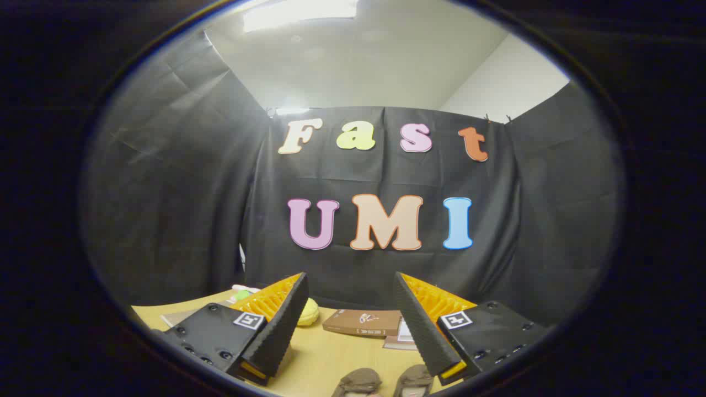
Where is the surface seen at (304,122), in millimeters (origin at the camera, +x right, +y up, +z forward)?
(-383, 698, 1152)

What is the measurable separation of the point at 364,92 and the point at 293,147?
1119mm

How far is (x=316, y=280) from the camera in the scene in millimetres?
912

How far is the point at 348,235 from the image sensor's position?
93.4 cm

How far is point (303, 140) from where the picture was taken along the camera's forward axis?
1.111 meters

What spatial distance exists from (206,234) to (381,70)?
201.3 cm

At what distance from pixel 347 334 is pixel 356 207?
27.56 inches

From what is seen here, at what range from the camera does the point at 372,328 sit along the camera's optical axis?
465 millimetres

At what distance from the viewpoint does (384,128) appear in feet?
3.466

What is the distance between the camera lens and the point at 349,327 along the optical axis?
0.484m

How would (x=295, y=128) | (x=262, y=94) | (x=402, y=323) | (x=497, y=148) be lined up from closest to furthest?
(x=402, y=323) < (x=497, y=148) < (x=295, y=128) < (x=262, y=94)

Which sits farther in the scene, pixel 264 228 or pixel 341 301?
pixel 264 228

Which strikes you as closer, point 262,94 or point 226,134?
point 226,134

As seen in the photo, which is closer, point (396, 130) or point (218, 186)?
point (218, 186)

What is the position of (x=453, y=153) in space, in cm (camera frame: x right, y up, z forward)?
(57.4, 36.0, 93.0)

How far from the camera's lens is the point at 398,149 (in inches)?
39.41

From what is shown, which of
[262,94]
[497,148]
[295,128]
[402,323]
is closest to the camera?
[402,323]

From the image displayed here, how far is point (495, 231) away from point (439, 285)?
443mm

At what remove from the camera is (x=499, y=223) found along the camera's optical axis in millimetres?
746

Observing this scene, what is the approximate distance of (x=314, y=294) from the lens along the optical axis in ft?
2.933

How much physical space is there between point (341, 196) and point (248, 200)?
61.2 cm

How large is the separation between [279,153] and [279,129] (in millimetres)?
275

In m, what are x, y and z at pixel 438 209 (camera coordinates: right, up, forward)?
(0.428, -0.022, 0.886)
